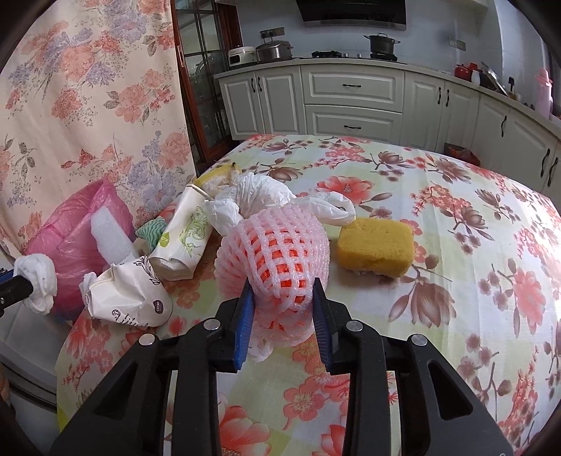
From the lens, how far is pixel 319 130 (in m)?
1.54

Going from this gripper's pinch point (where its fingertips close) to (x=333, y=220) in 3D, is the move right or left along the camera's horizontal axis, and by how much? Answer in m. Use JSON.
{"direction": "right", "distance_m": 0.043}

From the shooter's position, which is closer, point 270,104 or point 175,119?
point 175,119

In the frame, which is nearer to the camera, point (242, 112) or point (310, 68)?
point (310, 68)

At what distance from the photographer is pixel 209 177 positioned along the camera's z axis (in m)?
0.24

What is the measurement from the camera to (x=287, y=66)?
1254 mm

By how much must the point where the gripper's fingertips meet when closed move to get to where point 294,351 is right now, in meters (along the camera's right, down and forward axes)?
(0.009, 0.053, 0.015)

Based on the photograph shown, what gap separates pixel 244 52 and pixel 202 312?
2106mm

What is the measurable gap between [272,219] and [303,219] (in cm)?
2.0

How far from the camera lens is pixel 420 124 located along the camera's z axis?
45.01 inches

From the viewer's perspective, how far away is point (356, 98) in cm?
123.9

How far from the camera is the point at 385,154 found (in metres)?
0.34

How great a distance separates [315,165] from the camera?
330 mm

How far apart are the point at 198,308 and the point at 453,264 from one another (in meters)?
0.26

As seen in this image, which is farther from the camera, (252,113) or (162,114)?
(252,113)

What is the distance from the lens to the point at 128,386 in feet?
0.14

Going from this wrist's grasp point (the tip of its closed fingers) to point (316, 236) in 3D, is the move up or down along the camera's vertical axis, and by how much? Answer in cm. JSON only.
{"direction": "up", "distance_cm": 3.4}

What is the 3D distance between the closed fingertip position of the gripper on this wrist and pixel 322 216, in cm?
7.7

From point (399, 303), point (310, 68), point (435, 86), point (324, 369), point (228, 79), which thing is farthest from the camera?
point (228, 79)

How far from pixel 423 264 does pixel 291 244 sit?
0.483 feet

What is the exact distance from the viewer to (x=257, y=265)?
109mm

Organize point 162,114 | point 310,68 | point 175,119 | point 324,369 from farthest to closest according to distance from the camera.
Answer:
point 310,68, point 175,119, point 162,114, point 324,369

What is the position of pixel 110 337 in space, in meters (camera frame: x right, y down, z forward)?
(-0.186, 0.115, 0.159)

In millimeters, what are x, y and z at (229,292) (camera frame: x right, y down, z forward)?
(-33, 38, 132)

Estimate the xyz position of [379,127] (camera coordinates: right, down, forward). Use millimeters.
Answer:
(706, -751, 1314)

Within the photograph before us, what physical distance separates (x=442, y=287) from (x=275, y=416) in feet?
0.58

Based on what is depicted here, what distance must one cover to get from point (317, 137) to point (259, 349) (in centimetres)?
40.7
